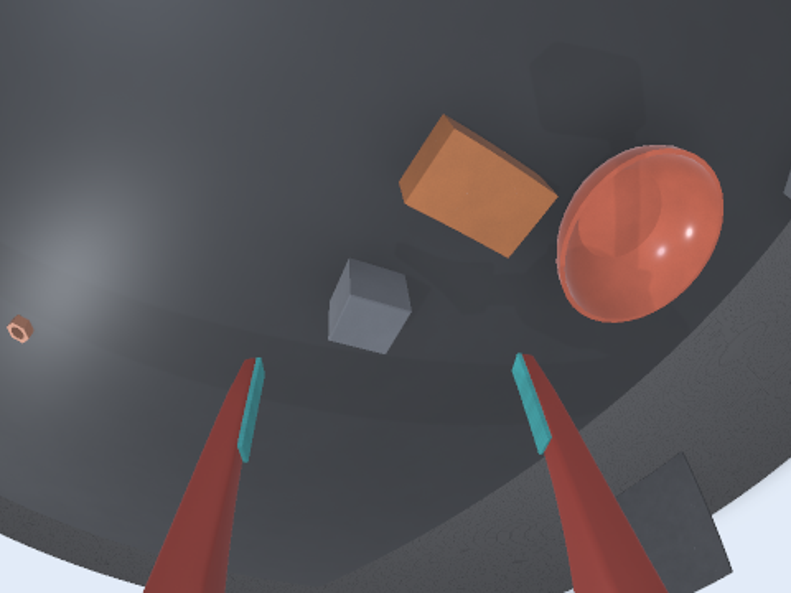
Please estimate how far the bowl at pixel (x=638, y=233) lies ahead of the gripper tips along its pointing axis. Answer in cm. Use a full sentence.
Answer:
Counting only the direction the gripper points, the bowl at pixel (x=638, y=233) is ahead of the jaw tips by 12.0 centimeters.
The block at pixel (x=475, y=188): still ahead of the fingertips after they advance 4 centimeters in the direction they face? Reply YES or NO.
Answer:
YES.
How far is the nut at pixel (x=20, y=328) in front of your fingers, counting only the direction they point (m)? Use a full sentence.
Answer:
Projected onto the approach axis, the distance from the fingertips to the nut at pixel (x=20, y=328) comes to 0.106 meters.
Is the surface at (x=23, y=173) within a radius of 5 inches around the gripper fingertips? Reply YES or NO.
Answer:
NO.
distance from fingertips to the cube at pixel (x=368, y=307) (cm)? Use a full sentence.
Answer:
Measured at the fingertips, my distance to the cube at pixel (x=368, y=307) is 9.6 centimeters.
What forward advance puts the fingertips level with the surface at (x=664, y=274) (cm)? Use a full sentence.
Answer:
The gripper's remaining advance to be level with the surface at (x=664, y=274) is 10.4 centimeters.
